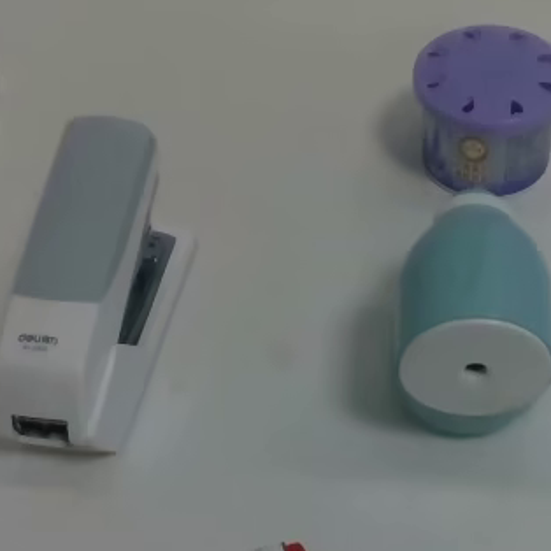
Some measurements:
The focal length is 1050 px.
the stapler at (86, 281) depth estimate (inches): 16.5
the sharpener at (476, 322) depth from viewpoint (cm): 38.2
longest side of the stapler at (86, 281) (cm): 14.1
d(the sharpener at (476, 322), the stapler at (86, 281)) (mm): 158
